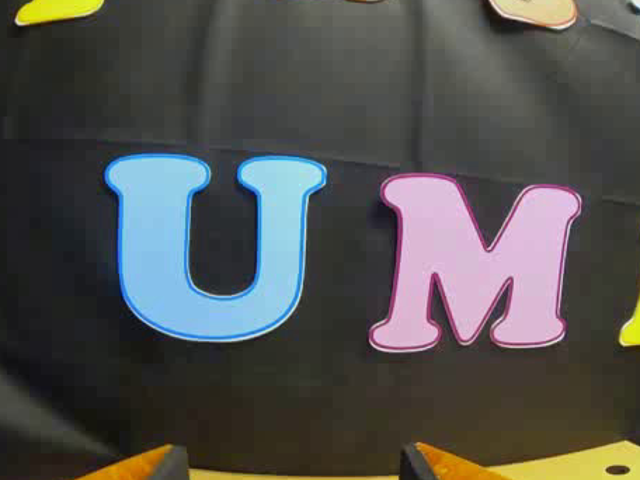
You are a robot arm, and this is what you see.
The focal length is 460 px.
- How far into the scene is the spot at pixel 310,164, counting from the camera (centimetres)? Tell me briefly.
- It's roughly 66.7cm from the lens.
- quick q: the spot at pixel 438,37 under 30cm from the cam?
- No.
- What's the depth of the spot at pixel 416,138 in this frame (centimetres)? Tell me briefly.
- Roughly 67.7cm from the viewpoint.
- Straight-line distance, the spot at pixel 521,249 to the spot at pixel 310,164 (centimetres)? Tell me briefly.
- Close to 37.2cm.
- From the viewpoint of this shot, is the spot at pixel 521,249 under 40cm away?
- No.
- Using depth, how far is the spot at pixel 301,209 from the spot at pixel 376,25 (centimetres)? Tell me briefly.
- Around 37.3cm.
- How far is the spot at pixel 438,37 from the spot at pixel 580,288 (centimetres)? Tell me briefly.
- approx 55.2cm
